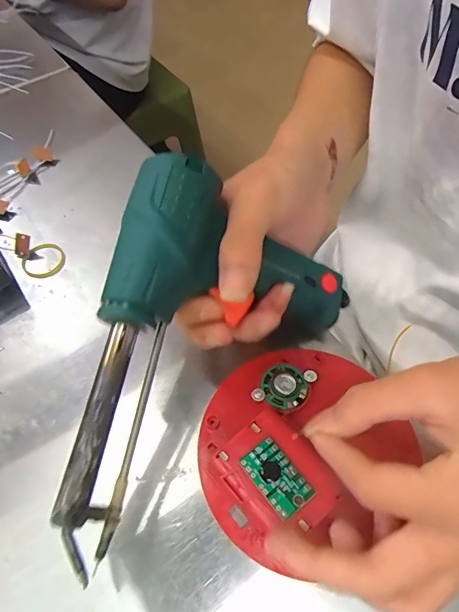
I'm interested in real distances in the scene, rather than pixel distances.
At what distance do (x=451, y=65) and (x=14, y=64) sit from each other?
44.2 centimetres

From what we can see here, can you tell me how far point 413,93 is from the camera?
0.284 m

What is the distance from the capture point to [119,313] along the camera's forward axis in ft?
0.620

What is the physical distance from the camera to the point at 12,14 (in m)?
0.505

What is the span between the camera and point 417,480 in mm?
167

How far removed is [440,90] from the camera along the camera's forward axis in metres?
0.253

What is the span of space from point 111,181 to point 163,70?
590 mm

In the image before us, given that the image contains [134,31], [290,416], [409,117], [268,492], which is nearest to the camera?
[268,492]

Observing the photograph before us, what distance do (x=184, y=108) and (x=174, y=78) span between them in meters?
0.057

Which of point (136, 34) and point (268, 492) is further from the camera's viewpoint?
point (136, 34)

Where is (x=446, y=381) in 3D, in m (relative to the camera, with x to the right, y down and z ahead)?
(0.097, 0.033, 0.187)

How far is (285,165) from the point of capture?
231mm

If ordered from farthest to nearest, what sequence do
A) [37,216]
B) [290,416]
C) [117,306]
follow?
[37,216]
[290,416]
[117,306]

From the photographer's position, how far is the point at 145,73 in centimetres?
82.0

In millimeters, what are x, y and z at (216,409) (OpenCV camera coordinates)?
(-8, 62, 252)

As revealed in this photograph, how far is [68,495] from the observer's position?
0.546 feet

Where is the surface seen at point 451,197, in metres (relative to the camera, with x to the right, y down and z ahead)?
(0.157, -0.077, 0.297)

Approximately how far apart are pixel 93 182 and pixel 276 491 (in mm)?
297

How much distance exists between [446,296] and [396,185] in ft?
0.323

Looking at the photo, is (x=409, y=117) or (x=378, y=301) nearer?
(x=409, y=117)

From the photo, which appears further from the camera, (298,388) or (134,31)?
(134,31)

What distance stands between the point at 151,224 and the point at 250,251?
49mm

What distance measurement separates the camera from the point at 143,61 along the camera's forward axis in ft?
2.559
